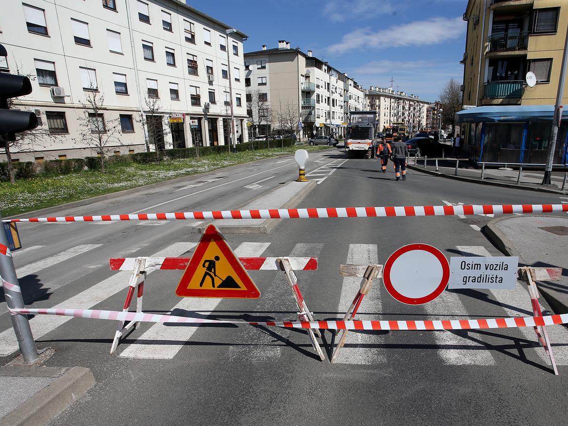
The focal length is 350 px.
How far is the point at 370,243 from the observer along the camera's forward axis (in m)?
7.04

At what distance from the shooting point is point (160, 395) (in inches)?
120

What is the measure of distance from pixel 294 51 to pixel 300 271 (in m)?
61.3

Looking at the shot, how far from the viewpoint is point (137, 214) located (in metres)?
4.18

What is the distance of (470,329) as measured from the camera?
378 cm

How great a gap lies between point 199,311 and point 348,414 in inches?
94.1

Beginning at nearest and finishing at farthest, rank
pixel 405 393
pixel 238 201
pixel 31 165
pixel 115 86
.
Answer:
pixel 405 393, pixel 238 201, pixel 31 165, pixel 115 86

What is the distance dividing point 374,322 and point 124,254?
18.1 ft

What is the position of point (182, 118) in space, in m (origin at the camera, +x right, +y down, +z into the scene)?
(-9.19, -8.59, 32.07)

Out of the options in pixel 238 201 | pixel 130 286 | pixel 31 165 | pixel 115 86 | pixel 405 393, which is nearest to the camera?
pixel 405 393

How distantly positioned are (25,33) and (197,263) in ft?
81.4

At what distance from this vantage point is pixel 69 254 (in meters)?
7.22

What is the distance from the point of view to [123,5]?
90.1 ft

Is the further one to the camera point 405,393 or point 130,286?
point 130,286

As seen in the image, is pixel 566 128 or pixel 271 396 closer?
pixel 271 396

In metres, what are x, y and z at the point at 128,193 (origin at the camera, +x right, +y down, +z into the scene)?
(-6.93, -0.87, 15.78)

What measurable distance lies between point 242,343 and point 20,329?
2.13 meters

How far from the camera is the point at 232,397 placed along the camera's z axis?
9.82ft

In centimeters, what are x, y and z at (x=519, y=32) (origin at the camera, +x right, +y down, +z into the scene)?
(1697, -1301, 2466)

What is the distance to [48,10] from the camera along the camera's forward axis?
72.0 ft

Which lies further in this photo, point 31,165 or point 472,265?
point 31,165

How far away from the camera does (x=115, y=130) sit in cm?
2661

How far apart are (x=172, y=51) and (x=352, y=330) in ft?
116
